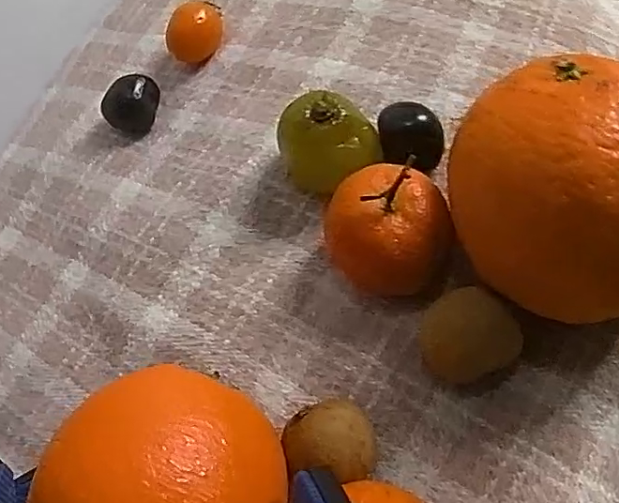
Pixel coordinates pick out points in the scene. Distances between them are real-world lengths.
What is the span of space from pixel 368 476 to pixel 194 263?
0.093m

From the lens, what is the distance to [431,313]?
0.494ft

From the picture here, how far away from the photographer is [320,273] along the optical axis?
0.182 meters

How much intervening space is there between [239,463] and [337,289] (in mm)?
71

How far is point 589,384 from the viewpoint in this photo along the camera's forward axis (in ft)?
0.472

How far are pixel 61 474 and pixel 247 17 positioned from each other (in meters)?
0.210

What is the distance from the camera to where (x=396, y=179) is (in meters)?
0.157

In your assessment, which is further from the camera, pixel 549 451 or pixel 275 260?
pixel 275 260

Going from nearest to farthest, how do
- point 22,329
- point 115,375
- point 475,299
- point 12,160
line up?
point 475,299, point 115,375, point 22,329, point 12,160

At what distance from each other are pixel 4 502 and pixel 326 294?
110mm

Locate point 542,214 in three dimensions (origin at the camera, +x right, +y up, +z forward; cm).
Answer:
(5.2, 0.9, 12.2)

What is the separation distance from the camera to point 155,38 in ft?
0.863

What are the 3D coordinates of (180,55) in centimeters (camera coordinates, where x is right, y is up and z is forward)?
(-5.2, 8.6, 23.8)

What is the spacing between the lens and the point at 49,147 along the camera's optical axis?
247mm

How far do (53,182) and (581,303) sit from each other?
212 mm

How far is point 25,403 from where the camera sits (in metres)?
0.188

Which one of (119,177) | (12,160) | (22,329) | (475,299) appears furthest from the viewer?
(12,160)

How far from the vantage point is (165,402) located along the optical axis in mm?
123

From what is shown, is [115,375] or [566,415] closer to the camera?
[566,415]

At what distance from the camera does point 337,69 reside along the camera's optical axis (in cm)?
21.8

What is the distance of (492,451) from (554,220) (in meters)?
0.062

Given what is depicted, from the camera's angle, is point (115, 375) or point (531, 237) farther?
point (115, 375)

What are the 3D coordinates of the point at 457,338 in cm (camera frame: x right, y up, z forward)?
(3.9, -2.1, 14.5)
